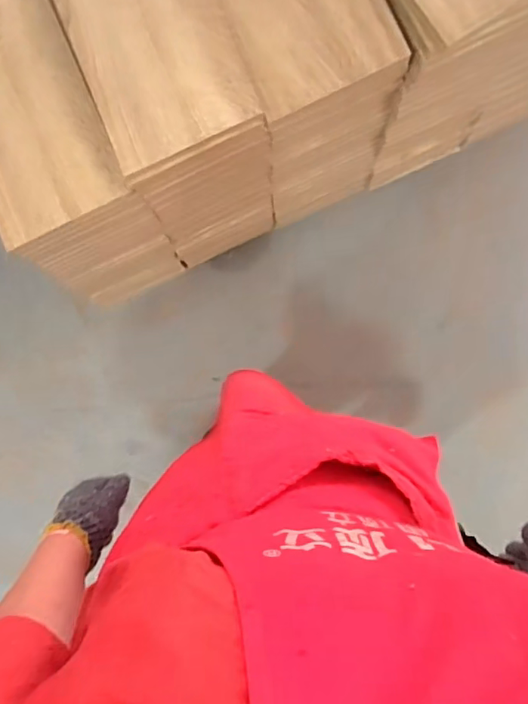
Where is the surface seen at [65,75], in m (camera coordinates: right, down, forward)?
(-0.274, -0.371, 0.734)

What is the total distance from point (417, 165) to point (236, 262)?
0.406 metres

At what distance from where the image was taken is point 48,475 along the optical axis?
123.8 centimetres

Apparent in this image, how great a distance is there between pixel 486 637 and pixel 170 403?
1074 millimetres

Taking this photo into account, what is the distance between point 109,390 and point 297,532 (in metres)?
0.982

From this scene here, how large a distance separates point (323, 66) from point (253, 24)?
105mm

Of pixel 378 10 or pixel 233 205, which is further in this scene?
pixel 233 205

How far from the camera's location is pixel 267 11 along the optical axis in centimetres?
72.0

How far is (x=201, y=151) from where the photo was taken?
70.7cm

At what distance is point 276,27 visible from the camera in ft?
2.363

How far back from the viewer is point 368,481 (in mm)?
403

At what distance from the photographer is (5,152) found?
72.4 centimetres

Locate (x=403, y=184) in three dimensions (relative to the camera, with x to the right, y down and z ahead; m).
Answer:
(0.337, -0.407, 1.409)

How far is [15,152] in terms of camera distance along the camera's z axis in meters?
0.725

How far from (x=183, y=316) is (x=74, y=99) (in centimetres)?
53.8

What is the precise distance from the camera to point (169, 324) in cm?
119.6

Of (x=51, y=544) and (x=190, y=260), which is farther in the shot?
(x=190, y=260)

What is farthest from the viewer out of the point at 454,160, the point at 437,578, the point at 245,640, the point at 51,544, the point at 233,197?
the point at 454,160

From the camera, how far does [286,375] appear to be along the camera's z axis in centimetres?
120.3

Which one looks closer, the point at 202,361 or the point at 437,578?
the point at 437,578

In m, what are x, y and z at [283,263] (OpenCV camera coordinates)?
(0.035, -0.185, 1.182)

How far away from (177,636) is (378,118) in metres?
0.836

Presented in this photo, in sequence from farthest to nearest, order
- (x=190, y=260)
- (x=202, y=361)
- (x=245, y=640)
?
(x=202, y=361), (x=190, y=260), (x=245, y=640)
